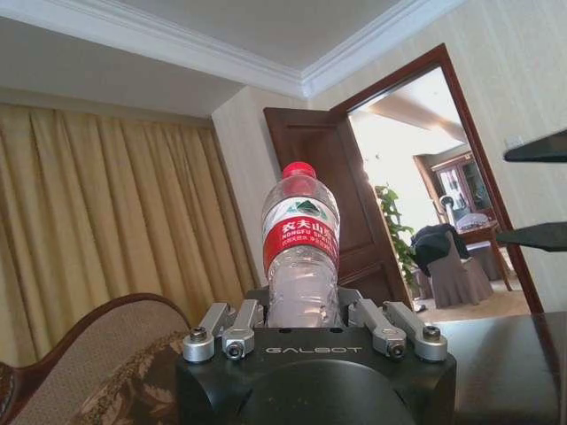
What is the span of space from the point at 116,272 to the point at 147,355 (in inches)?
37.81

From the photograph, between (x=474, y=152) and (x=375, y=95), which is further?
(x=375, y=95)

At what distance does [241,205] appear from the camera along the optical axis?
8.197 feet

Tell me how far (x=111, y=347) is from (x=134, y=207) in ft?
3.704

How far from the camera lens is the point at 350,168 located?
2.563 metres

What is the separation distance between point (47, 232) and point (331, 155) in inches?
72.32

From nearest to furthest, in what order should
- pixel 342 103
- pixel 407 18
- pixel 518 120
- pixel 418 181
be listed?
pixel 518 120
pixel 407 18
pixel 342 103
pixel 418 181

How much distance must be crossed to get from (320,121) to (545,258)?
1.625m

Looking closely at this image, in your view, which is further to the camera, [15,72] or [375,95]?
[375,95]

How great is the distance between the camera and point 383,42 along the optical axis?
7.993ft

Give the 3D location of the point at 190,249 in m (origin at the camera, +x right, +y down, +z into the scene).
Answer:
(-0.692, 0.240, 2.560)

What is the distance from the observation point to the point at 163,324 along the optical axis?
1.666m

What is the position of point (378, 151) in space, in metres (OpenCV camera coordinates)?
(0.786, -0.540, 2.905)

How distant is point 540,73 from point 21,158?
2.917m

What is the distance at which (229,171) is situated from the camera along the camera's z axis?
254.4cm

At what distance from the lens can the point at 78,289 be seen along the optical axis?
1.988 metres

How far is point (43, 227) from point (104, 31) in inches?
43.49

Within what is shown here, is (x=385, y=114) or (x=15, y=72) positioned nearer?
(x=15, y=72)

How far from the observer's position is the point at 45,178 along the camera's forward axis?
2.028 m

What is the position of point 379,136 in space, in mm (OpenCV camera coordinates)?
(768, -644, 2809)

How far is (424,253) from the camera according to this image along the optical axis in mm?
3577

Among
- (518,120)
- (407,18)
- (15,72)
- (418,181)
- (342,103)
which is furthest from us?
(418,181)

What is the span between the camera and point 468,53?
2.109 metres
